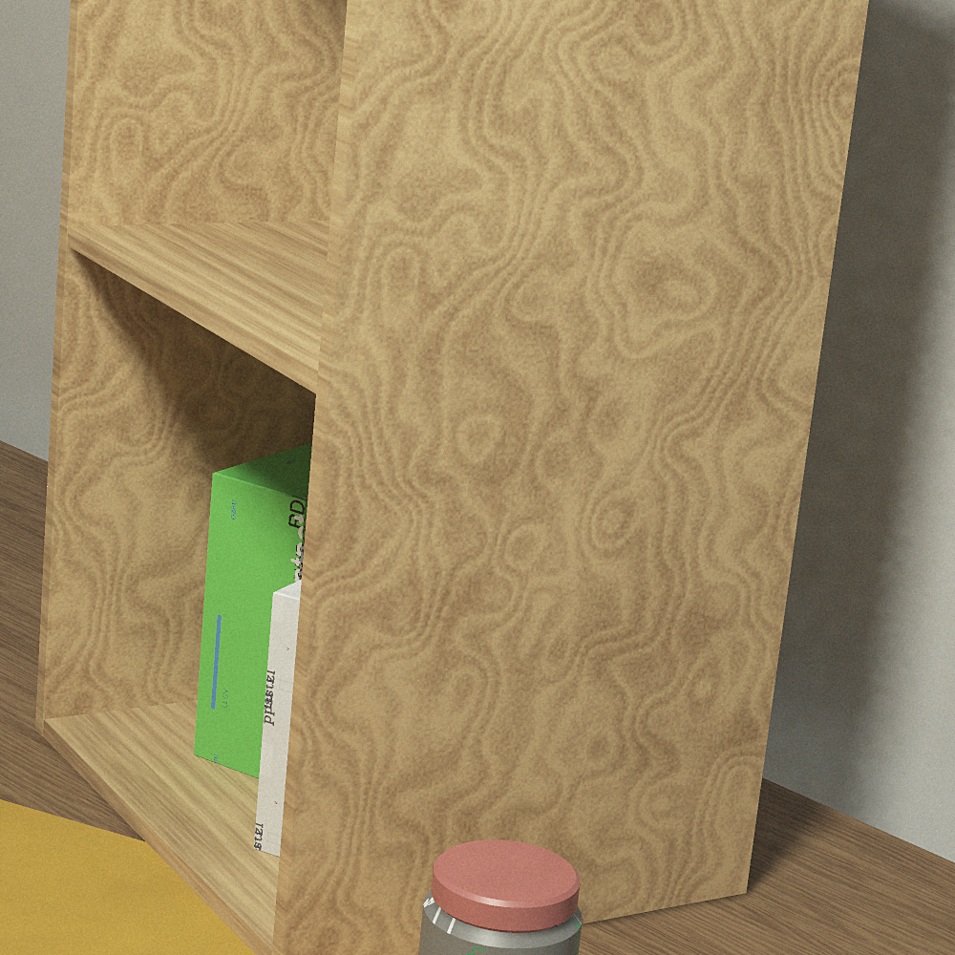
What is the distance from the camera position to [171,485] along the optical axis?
1510mm

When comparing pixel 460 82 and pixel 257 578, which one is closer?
pixel 460 82

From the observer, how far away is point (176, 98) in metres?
1.438

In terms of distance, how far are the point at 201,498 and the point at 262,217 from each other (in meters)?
0.170

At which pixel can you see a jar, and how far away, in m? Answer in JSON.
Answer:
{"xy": [501, 901], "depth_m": 1.116}

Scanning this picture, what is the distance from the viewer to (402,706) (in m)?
1.249

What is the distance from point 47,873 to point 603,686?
0.307m

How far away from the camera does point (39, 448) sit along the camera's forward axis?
217.9cm

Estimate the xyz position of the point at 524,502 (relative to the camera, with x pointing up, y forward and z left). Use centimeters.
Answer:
(-1.2, 125.0, -2.3)

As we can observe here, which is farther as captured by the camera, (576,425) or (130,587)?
(130,587)

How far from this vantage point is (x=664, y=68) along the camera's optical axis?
3.987 feet

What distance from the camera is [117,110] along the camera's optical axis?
142.3 centimetres

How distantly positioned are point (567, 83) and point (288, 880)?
0.401 metres

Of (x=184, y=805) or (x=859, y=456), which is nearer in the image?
(x=184, y=805)

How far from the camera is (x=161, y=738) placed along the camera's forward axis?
1.503m

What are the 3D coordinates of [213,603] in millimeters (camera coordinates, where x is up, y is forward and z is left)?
(-70, 1453, 148)

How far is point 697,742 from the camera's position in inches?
53.30

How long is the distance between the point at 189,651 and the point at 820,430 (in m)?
0.410
